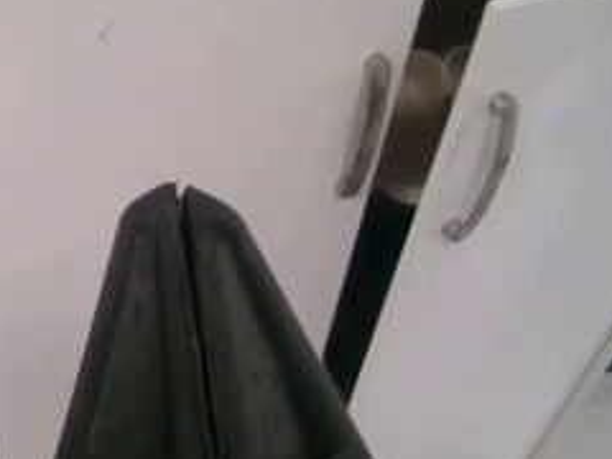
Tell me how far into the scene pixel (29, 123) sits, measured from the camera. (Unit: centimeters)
about 42.3 centimeters
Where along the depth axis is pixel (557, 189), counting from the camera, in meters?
about 0.561 meters
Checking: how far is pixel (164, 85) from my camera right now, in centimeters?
about 43.5 centimeters
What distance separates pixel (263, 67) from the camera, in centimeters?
about 44.8 centimeters
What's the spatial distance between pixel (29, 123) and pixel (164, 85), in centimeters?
about 7.4 centimeters
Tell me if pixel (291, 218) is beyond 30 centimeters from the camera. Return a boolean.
true
